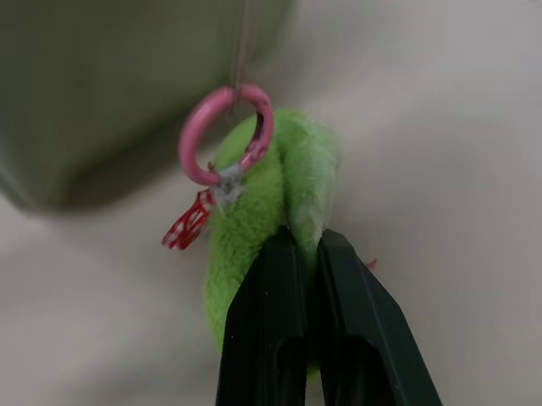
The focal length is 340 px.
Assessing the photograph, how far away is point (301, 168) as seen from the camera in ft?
0.290

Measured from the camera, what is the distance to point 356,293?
6.5cm

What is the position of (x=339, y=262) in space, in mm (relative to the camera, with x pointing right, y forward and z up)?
(15, 71, -13)

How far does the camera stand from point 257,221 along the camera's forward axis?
8.5cm

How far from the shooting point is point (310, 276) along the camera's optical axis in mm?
76

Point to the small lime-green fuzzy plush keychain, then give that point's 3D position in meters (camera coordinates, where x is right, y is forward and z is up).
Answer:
[262, 203], at (-0.001, 0.086, 0.000)

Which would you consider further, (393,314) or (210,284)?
(210,284)

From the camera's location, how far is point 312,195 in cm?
8.6

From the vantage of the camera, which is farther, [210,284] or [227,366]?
[210,284]

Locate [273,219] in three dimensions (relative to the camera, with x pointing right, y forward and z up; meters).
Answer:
(0.002, 0.085, -0.004)

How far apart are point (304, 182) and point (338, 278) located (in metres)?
0.029

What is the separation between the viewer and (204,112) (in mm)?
76

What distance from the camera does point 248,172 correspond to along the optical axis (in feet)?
0.289

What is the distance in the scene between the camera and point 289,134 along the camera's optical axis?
9.4 cm

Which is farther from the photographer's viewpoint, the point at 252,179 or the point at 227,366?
the point at 252,179

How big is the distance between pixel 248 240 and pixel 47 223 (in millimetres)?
74
